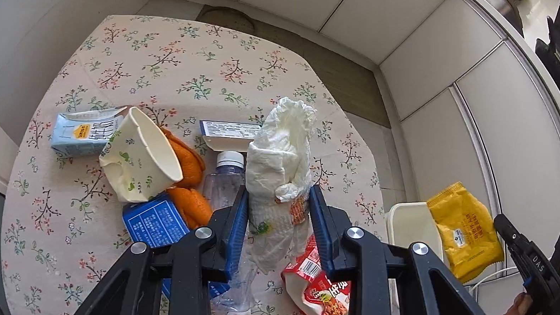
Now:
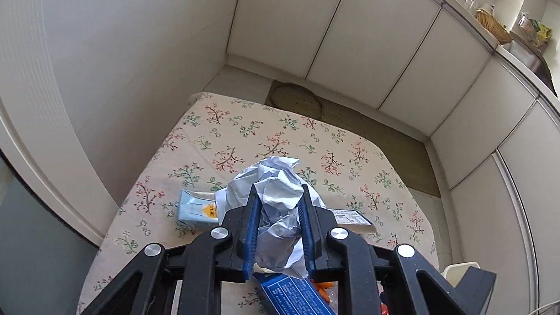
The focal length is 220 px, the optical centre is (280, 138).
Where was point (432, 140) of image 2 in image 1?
[381, 69]
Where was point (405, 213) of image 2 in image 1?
[335, 134]
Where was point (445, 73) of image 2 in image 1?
[398, 0]
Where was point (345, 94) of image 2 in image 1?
[282, 16]
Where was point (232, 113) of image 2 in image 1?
[129, 29]
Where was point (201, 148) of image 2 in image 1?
[90, 70]
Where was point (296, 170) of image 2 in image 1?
[187, 79]
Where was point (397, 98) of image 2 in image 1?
[340, 20]
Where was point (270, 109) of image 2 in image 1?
[170, 20]
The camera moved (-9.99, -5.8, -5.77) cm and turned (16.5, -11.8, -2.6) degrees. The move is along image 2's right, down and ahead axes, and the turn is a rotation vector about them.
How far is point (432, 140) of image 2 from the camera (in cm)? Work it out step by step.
In image 1: (381, 69)
Lens distortion: too large to triangulate
Depth by eye ≈ 104.3 cm
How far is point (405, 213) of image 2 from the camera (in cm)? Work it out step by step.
In image 1: (335, 134)
Lens distortion: too large to triangulate
Depth by eye ≈ 40.8 cm
